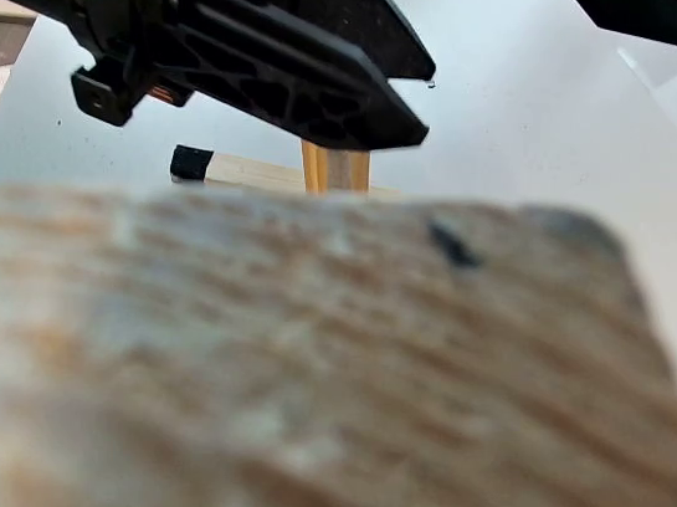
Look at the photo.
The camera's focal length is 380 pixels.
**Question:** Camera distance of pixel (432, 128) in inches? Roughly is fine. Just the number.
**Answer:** 16

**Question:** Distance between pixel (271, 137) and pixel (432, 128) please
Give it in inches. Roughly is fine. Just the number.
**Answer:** 7

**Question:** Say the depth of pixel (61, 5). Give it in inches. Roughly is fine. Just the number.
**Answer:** 4

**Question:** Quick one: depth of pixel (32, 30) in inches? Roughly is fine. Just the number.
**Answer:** 14

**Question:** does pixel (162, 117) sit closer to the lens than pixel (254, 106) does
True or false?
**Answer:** false

